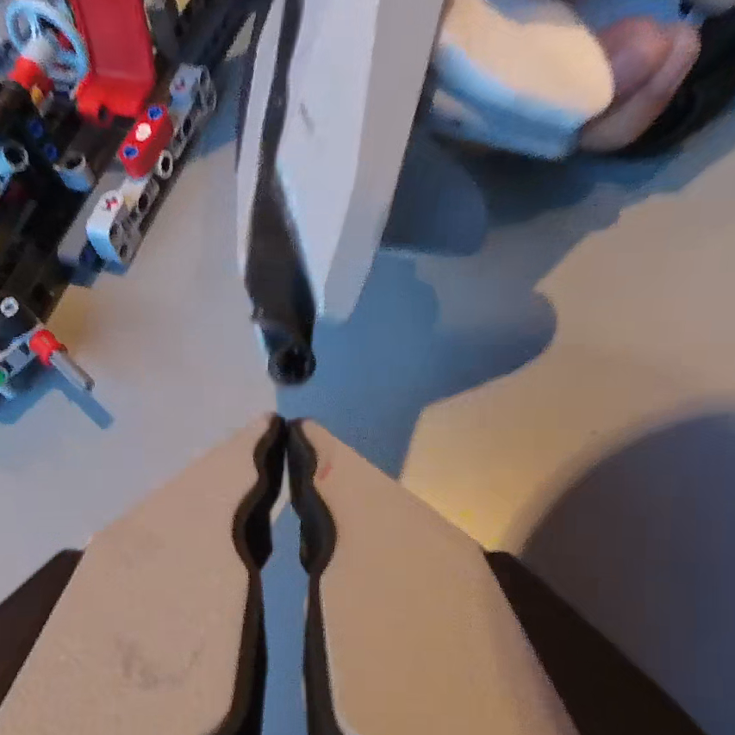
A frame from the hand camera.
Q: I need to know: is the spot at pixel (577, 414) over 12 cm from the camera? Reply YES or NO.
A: YES.
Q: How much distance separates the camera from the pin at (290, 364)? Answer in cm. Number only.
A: 13.2
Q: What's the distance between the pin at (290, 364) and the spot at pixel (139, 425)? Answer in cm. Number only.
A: 8.0
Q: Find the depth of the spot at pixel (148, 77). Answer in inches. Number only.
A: 8.9
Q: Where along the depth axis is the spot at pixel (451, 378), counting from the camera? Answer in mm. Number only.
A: 193
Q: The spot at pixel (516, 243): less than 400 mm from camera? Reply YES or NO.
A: YES.
